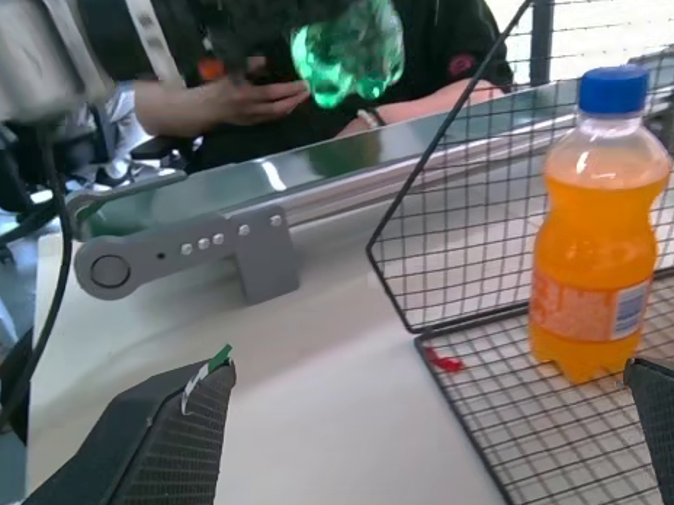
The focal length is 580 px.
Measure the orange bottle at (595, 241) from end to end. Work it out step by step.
Real span ≈ 16.1 cm
Edge pixels: (573, 380), (624, 66)
Apparent span = √((624 − 573)² + (380 − 66)²) = 318 px
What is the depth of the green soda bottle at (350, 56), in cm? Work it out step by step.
Real span ≈ 6.0 cm
Edge pixels: (307, 81), (401, 28)
Apparent span = √((401 − 307)² + (81 − 28)²) = 108 px
Distance = focal length × real span ÷ apparent span = 580 × 6.0 ÷ 108 = 32.2 cm
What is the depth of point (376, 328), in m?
0.39
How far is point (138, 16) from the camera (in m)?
0.28
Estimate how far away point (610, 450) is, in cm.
28.2
